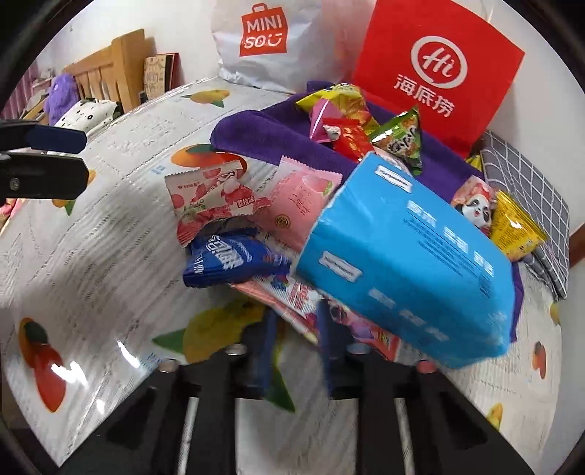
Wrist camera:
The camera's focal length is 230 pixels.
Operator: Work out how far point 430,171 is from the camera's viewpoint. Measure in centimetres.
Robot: 26.4
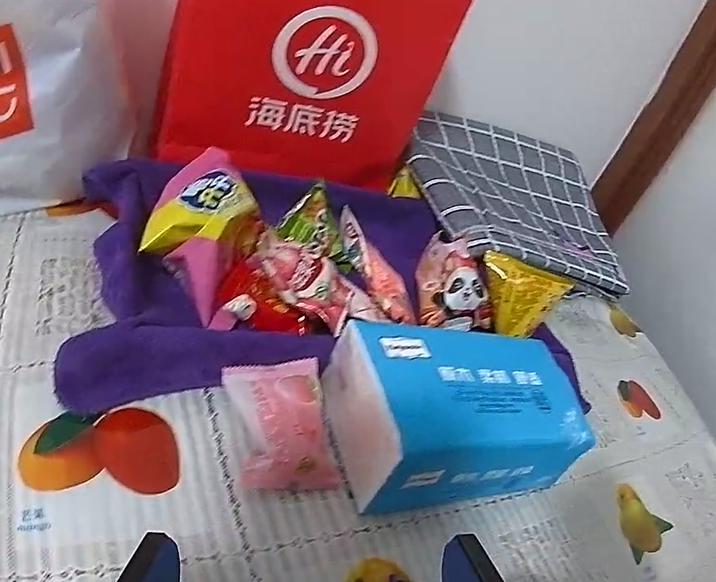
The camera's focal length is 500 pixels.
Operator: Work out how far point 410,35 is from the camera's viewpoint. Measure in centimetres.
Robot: 39.1
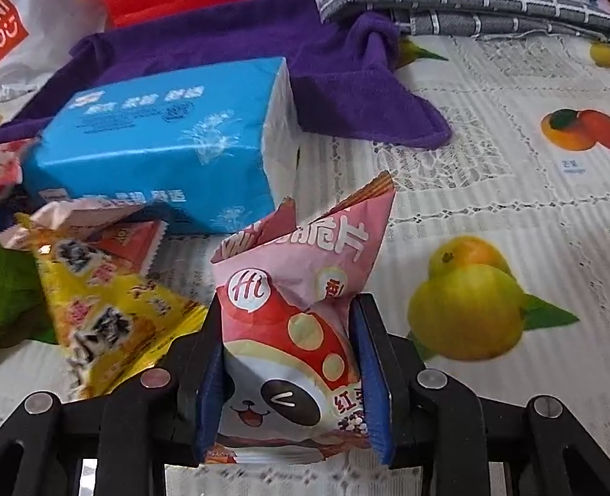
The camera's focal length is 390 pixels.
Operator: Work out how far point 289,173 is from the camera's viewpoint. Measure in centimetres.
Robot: 21.1
